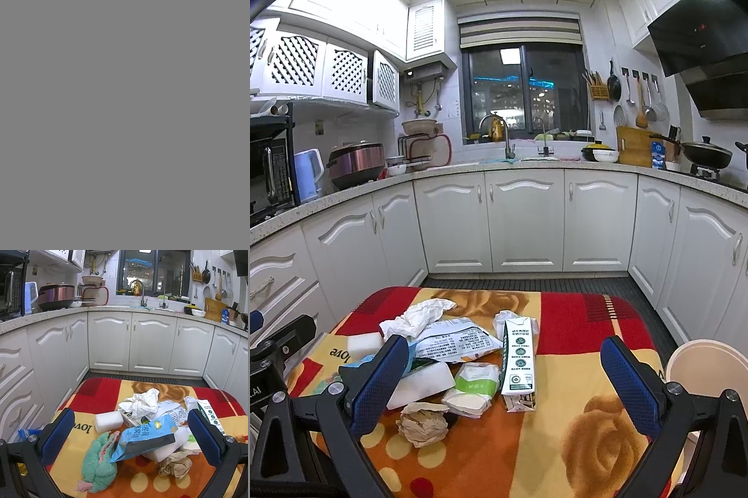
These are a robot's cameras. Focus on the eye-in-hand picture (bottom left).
deeper of point x=214, y=391 and the green cloth at x=99, y=461:
point x=214, y=391
deeper of the blue bag at x=144, y=436 and point x=111, y=298:
point x=111, y=298
deeper of point x=104, y=422 and point x=209, y=393:
point x=209, y=393
deeper of point x=88, y=286 and point x=119, y=409:
point x=88, y=286
point x=112, y=274 camera distance:
1.473 m
straight-line distance the blue bag at x=144, y=436 to the green cloth at x=99, y=461:
0.081 m
3D distance between point x=88, y=286 and point x=119, y=409:
1.846 m
